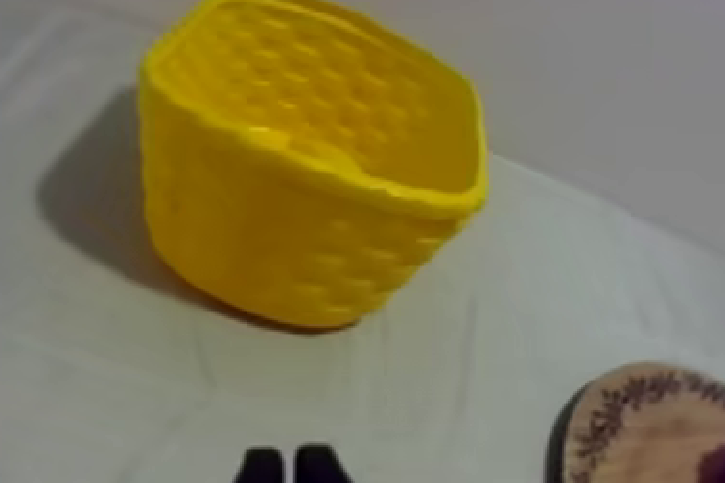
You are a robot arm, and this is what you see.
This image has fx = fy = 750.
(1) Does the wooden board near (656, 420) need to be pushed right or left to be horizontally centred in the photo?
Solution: left
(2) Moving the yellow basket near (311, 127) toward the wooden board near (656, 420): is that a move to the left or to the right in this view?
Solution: right
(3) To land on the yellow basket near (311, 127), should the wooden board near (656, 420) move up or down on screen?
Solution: up
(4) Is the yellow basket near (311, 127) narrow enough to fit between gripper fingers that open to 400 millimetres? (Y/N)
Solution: Y
